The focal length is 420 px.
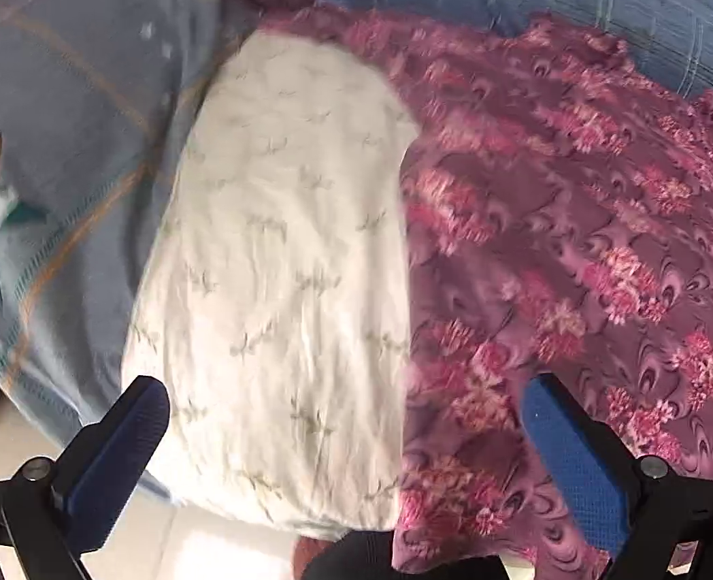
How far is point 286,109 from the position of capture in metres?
0.30

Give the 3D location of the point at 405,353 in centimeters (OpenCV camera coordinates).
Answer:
(2.5, 3.2, 20.9)

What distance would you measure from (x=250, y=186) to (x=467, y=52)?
242mm

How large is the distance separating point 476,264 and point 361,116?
0.15 metres

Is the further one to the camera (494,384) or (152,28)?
(152,28)

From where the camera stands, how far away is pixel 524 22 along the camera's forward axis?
0.40 metres

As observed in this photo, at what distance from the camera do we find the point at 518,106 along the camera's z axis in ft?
1.01

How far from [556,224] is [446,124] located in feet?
0.33

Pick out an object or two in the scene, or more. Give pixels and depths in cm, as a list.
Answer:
- small maroon floral garment (591, 247): 23.7 cm
- cream leaf-print pillow (271, 247): 23.6 cm

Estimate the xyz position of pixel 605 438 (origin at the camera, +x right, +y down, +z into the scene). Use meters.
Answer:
(0.054, 0.033, 0.076)

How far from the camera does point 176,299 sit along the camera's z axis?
22.1 centimetres

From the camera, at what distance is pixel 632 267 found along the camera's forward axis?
0.23m

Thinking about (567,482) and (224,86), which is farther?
(224,86)

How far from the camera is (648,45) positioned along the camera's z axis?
1.205 ft

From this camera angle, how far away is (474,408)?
191 millimetres

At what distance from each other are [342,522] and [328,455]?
4.2cm

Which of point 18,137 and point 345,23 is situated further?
point 345,23

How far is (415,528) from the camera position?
17.2cm
